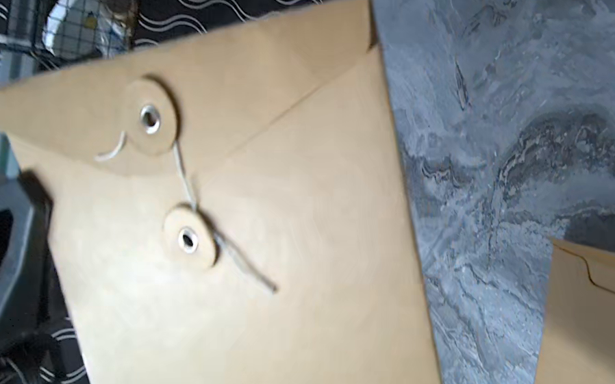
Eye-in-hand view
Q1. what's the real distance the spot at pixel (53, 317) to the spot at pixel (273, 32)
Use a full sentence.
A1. From the spot at pixel (53, 317) to the spot at pixel (273, 32) it is 20.4 centimeters.

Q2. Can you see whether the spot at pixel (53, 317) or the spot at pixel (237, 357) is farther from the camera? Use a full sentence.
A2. Ranking the spot at pixel (53, 317) and the spot at pixel (237, 357) by depth, the farther comes out as the spot at pixel (53, 317).

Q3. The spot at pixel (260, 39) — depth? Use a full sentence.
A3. The distance between the camera and the spot at pixel (260, 39) comes out to 14.2 centimeters.

